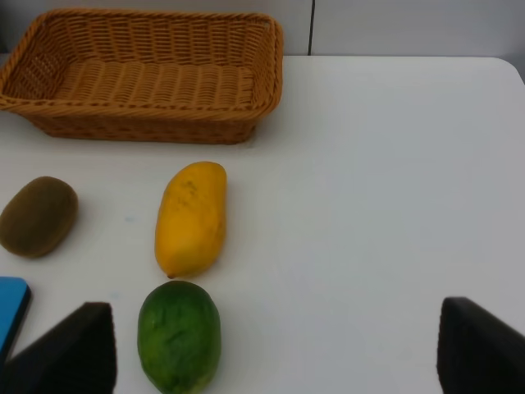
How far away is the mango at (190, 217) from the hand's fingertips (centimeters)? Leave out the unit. 29.3
